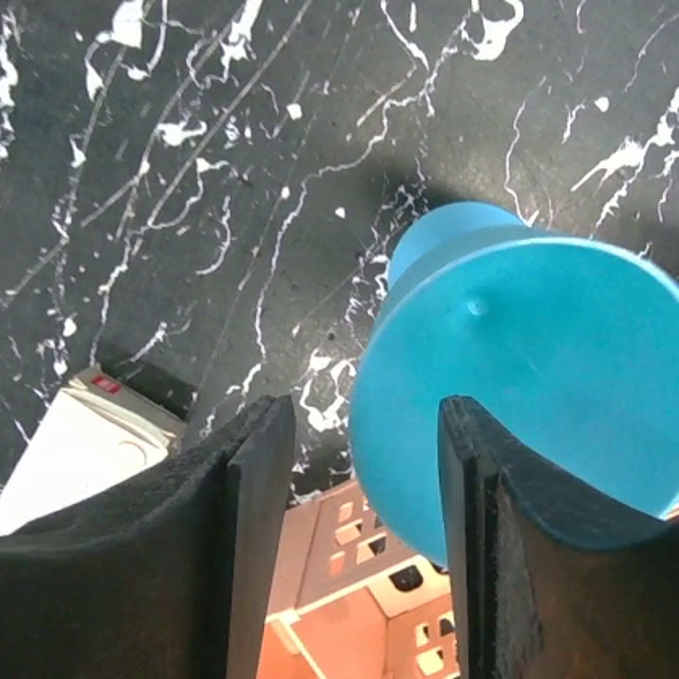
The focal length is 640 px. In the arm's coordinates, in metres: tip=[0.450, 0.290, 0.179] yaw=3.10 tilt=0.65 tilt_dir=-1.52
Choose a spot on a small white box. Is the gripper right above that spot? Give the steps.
Small white box: pixel (104, 433)
Where the gripper would land: (360, 406)
Gap right in the picture ≈ -0.129 m
Gap up in the picture ≈ -0.059 m
Picture right, in the arm's axes = (cos(yaw), sin(yaw)) = (cos(3.10), sin(3.10)) = (-0.999, 0.042)
Picture up, in the arm's axes = (-sin(yaw), cos(yaw)) = (-0.042, -0.999)
Move = gap right × picture right + gap up × picture up = -0.129 × (-0.999, 0.042) + (-0.059) × (-0.042, -0.999) = (0.131, 0.054) m
New position = tip + move = (0.450, 0.290) + (0.131, 0.054) = (0.581, 0.344) m
Length of the move = √(0.131² + 0.054²) = 0.142 m
Lined up (within 0.02 m)? 0.142 ≥ 0.02, so no
